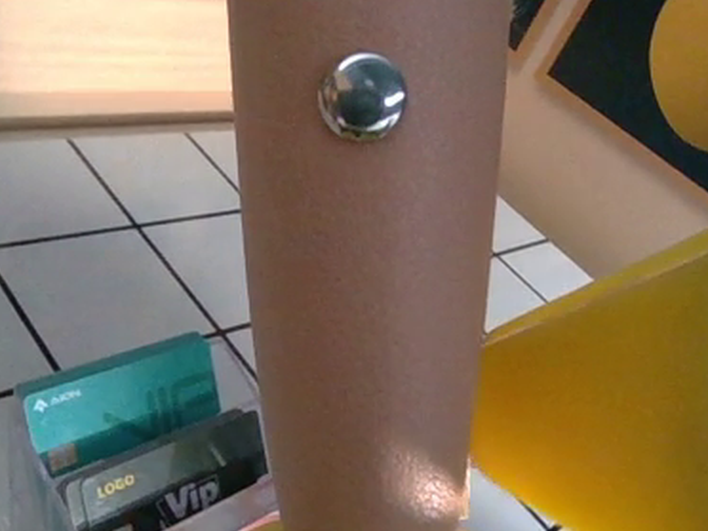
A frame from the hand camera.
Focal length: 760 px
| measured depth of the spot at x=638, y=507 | 72mm |
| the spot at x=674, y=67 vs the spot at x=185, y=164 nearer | the spot at x=185, y=164 |
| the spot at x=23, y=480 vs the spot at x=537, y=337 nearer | the spot at x=537, y=337 |
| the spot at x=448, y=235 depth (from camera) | 62mm |
